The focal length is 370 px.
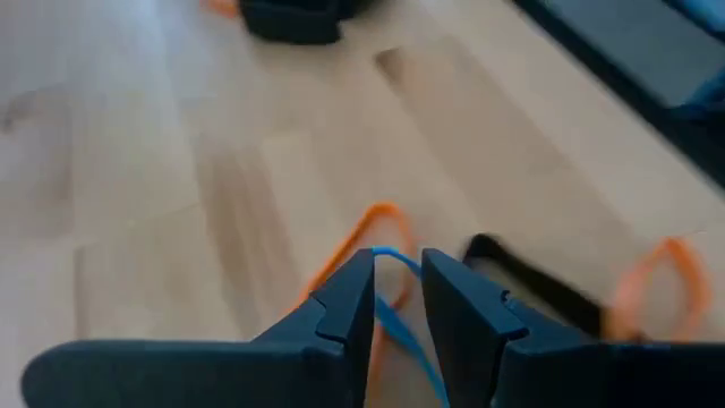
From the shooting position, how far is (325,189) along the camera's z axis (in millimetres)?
143

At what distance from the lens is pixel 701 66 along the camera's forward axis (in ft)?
0.576

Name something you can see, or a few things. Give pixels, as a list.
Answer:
- orange band (368,221)
- blue band (390,260)

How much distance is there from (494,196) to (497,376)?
91mm

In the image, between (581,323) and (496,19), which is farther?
(496,19)

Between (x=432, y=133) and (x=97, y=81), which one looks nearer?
(x=432, y=133)

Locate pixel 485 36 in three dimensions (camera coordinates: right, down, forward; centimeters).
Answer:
(6.2, -8.9, 19.0)

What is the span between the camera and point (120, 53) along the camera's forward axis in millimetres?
188

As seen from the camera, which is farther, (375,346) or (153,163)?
(153,163)

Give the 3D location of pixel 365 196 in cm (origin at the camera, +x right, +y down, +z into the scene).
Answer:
(0.0, -0.4, 14.2)

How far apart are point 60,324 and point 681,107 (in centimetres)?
25.9

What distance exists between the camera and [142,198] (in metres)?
0.143

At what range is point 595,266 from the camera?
125 mm

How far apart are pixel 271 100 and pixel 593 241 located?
0.474 feet

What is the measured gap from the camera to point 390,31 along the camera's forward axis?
0.194 meters

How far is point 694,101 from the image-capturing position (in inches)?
6.46

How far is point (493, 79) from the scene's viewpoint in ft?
0.569

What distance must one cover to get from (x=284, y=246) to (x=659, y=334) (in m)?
0.125
